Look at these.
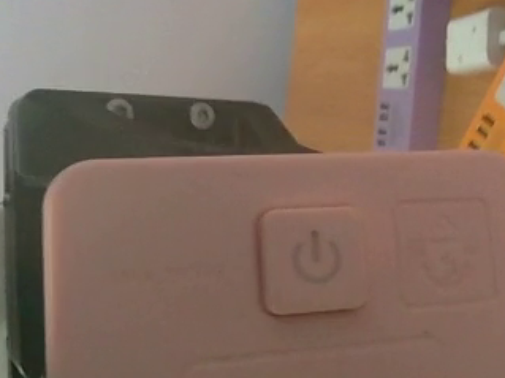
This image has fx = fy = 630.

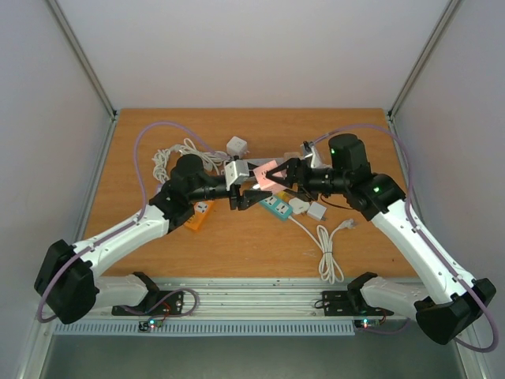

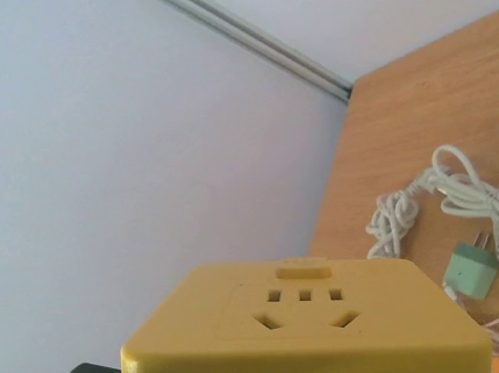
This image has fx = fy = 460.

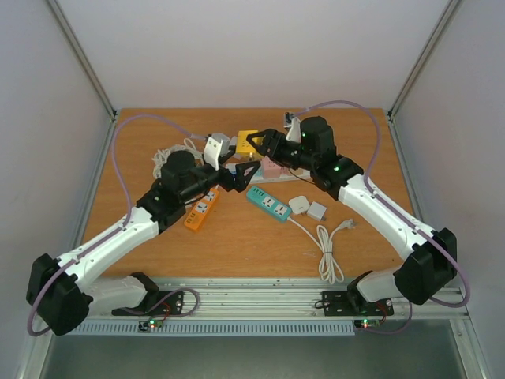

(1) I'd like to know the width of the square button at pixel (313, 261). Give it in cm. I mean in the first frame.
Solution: 1.2 cm
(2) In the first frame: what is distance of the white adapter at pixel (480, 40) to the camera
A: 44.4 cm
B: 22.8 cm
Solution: A
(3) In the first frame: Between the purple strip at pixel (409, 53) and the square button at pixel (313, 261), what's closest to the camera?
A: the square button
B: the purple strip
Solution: A
